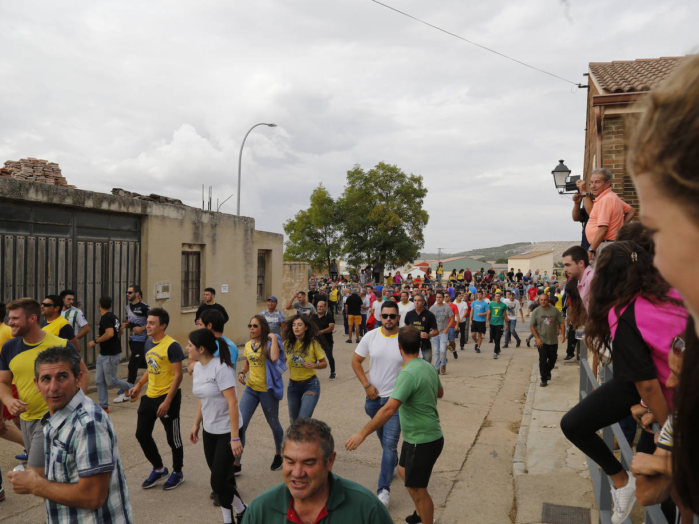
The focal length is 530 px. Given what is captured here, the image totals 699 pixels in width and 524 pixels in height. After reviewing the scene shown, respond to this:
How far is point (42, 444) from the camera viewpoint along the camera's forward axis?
3.73m

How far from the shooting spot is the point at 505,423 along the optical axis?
8.48 metres

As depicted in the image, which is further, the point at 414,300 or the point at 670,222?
the point at 414,300

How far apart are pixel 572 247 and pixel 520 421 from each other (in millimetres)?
5284

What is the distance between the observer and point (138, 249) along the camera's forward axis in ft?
41.0

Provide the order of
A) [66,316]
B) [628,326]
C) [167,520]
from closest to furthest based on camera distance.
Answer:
[628,326]
[167,520]
[66,316]

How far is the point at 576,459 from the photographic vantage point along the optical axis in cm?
632

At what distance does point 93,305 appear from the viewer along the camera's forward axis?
1116 cm

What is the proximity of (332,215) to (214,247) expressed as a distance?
84.2 ft

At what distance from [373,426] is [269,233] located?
1404 centimetres

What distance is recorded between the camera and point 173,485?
5850 millimetres

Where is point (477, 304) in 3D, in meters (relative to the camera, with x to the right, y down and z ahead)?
(3.74, 1.23, 15.31)

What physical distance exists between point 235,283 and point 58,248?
19.0 feet

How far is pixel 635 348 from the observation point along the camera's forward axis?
2379 millimetres

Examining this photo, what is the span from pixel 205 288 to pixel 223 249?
54.2 inches

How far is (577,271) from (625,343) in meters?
1.79

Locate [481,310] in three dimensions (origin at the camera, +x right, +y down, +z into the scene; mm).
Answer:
(3847, 1425, 15251)

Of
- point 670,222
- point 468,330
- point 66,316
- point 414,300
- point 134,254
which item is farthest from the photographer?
point 468,330

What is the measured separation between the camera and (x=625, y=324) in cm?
240

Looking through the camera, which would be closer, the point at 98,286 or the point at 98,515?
the point at 98,515

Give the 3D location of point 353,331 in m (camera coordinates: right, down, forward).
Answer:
(0.14, 2.35, 17.82)

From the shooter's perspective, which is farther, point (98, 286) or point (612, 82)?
point (98, 286)

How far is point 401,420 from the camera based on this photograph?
190 inches
